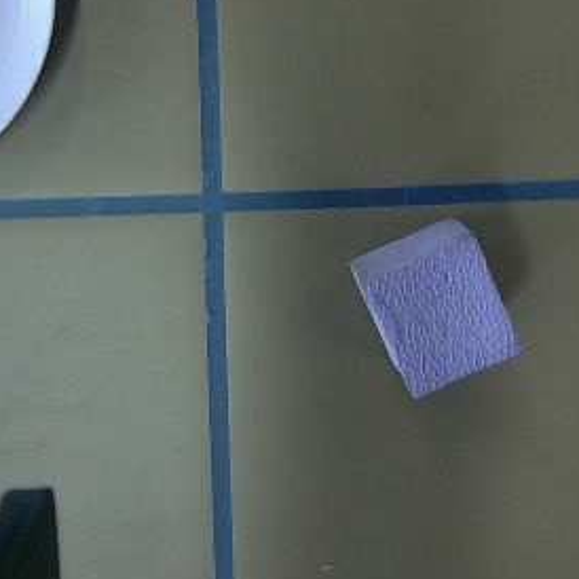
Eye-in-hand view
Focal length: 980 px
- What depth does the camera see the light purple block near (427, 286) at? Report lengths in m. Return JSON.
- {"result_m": 0.441}
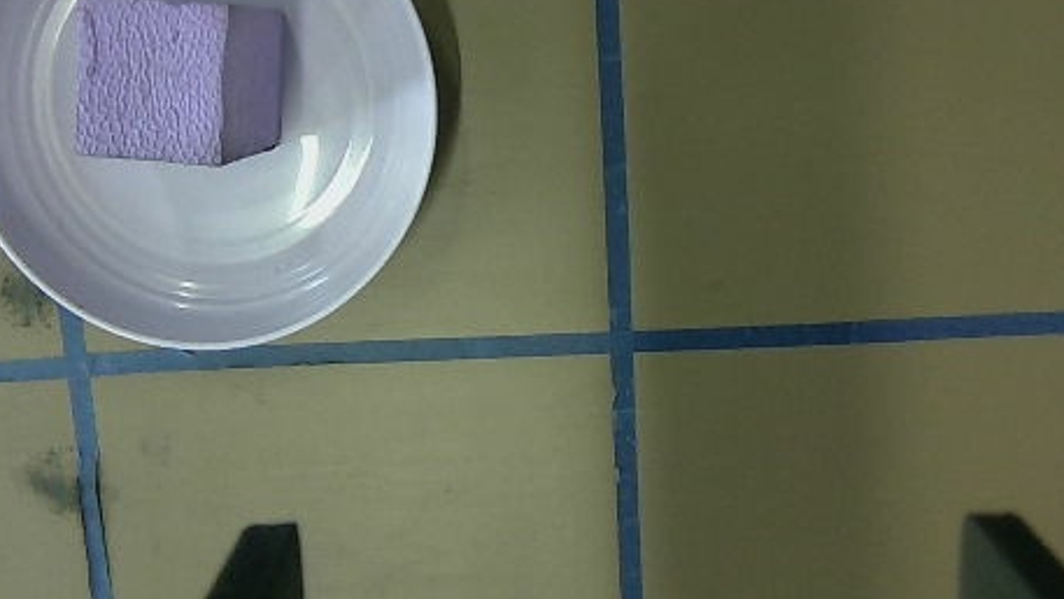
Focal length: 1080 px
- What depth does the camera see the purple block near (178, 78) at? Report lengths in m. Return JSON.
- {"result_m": 0.392}
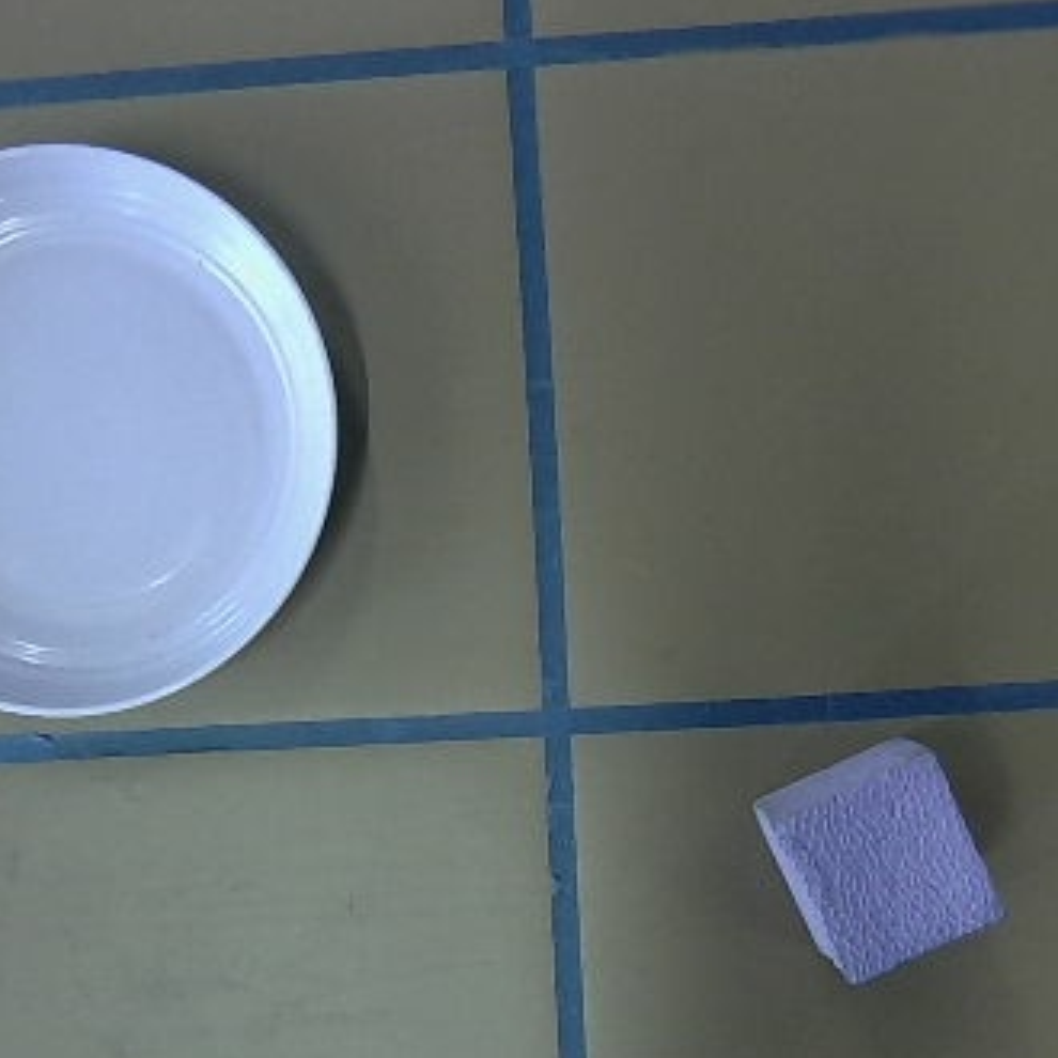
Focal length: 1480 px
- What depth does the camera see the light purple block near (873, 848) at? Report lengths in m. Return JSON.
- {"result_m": 0.474}
